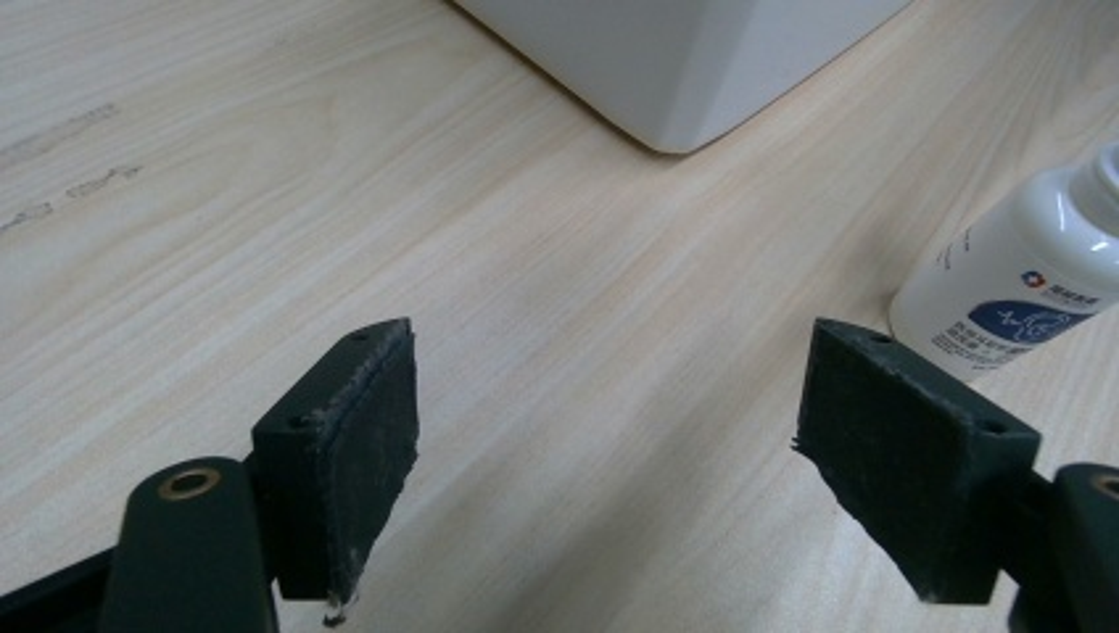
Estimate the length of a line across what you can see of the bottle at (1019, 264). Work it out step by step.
True size ~ 3.1 cm
Edges: (990, 211), (1057, 334)
Apparent size = sqrt((1057 - 990)**2 + (334 - 211)**2) = 140 px
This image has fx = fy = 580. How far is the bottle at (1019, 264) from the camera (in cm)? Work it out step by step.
Distance = focal length * true size / apparent size = 580 * 3.1 / 140 = 12.8 cm
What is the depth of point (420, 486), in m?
0.126
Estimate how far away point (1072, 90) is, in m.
0.229
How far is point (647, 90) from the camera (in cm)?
16.3
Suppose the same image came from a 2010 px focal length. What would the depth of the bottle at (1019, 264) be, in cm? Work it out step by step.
Distance = focal length * true size / apparent size = 2010 * 3.1 / 140 = 44.5 cm
